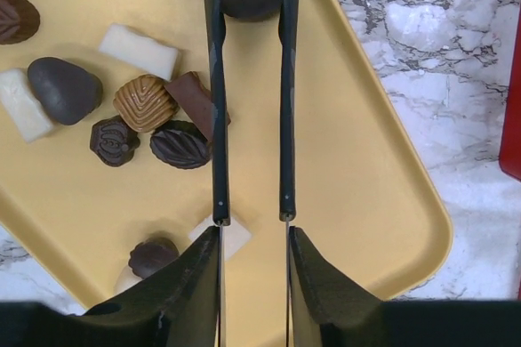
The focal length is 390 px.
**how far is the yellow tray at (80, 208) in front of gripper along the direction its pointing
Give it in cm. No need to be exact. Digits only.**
6

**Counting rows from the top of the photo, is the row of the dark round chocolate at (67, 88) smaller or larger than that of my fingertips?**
smaller

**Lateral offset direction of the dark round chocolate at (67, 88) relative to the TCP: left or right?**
left

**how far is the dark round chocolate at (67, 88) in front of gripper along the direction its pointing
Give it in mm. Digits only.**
76

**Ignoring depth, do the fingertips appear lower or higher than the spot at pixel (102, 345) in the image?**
higher

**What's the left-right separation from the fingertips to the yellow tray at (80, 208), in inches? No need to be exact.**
left by 4

